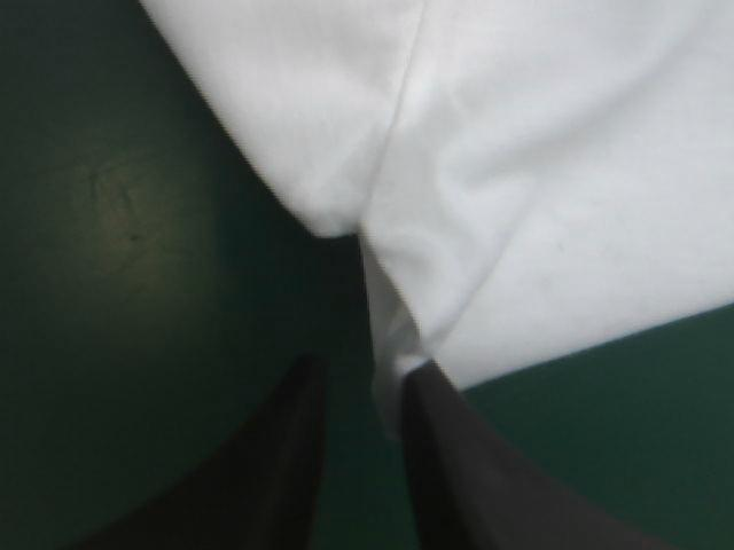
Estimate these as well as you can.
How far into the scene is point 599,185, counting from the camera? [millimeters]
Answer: about 139 mm
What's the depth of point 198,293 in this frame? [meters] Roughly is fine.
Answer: about 0.15 m
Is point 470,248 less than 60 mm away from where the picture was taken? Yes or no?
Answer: no
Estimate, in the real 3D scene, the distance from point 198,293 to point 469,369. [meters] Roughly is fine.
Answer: about 0.07 m
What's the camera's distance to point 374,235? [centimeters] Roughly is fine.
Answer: about 13 cm
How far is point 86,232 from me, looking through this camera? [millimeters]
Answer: about 151 mm
